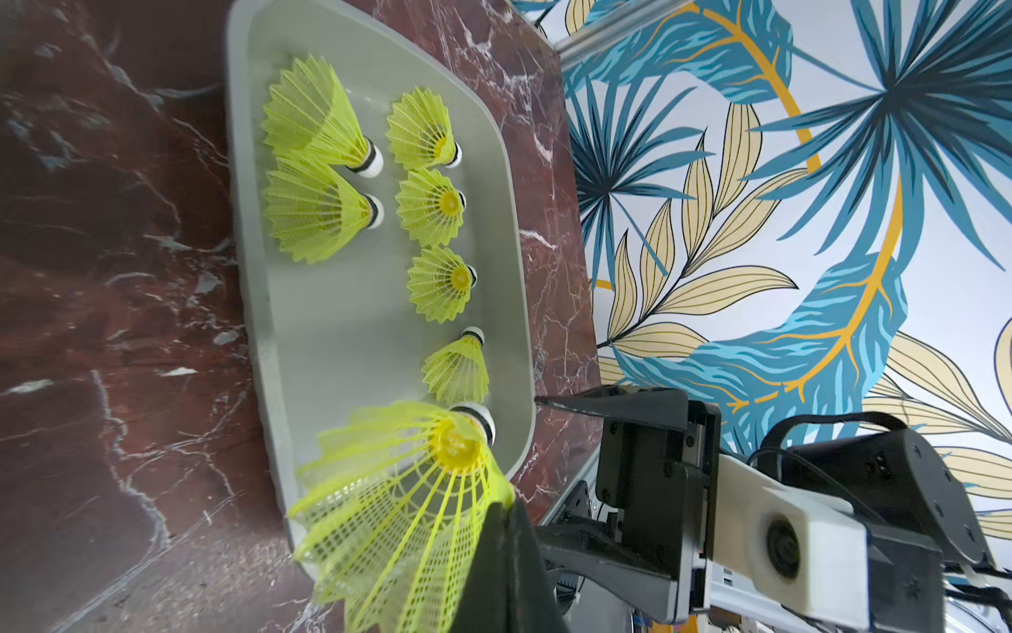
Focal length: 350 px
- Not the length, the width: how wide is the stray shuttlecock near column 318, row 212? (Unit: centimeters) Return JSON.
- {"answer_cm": 6.3}
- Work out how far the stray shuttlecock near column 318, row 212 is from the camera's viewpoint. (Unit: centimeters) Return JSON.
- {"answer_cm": 24.2}
